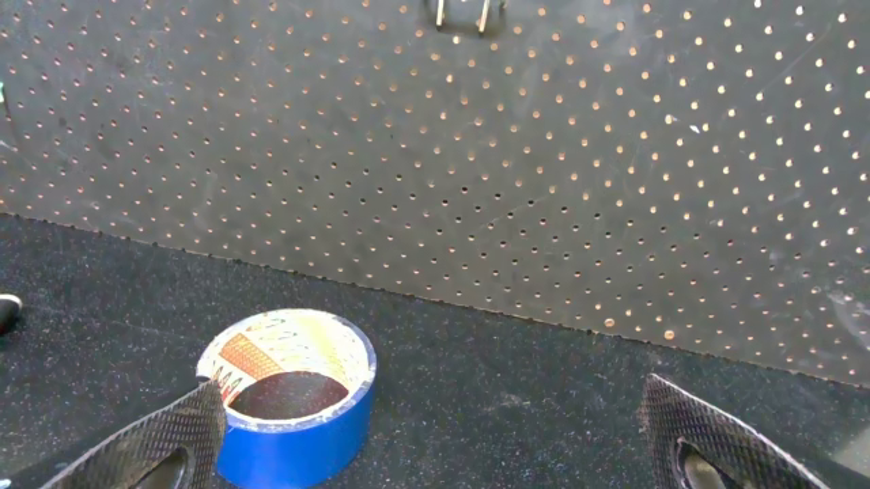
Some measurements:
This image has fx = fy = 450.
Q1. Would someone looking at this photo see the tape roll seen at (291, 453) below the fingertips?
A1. yes

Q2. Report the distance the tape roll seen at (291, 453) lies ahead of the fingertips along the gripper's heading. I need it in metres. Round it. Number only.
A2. 0.07

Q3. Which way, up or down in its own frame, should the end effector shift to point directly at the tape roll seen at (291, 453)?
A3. down

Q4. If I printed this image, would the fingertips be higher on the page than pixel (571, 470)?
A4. yes

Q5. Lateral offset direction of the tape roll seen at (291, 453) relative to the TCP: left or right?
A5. left

